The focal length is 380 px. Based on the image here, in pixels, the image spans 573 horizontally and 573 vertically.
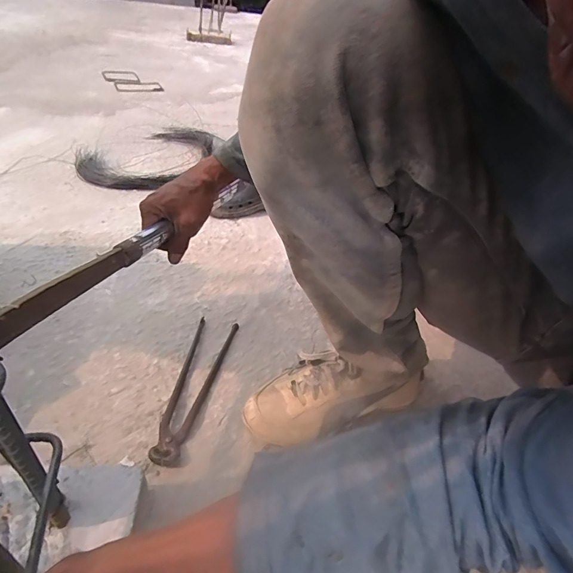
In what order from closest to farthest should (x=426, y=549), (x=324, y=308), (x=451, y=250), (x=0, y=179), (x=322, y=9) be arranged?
1. (x=322, y=9)
2. (x=426, y=549)
3. (x=451, y=250)
4. (x=324, y=308)
5. (x=0, y=179)

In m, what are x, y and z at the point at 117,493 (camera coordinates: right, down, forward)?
(-0.158, 0.195, 0.360)

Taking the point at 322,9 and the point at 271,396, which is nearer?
the point at 322,9

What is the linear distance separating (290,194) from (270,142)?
0.038 metres

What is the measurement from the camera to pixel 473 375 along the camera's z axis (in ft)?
1.965

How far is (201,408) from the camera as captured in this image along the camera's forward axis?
509 millimetres

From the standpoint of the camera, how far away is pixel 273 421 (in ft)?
1.511

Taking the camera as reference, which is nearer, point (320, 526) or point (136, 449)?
point (320, 526)

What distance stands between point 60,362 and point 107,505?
27.6 cm

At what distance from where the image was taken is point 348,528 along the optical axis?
0.211m

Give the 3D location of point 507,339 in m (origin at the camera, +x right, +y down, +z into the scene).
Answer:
(0.216, 0.052, 0.376)

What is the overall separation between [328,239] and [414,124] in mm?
95

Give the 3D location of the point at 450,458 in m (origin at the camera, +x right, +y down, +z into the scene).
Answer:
(0.097, 0.101, 0.227)

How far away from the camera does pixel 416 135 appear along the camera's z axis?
0.194 meters

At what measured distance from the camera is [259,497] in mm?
230

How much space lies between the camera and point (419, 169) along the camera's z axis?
0.681ft

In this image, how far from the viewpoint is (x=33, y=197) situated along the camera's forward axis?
3.100 ft

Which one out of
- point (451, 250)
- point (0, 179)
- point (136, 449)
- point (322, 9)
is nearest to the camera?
point (322, 9)

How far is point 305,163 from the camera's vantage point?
21.4 centimetres

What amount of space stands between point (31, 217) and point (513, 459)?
1.008 m

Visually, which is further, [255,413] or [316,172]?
[255,413]

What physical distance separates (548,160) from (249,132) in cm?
15.6

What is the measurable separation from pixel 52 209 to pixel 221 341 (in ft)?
1.973
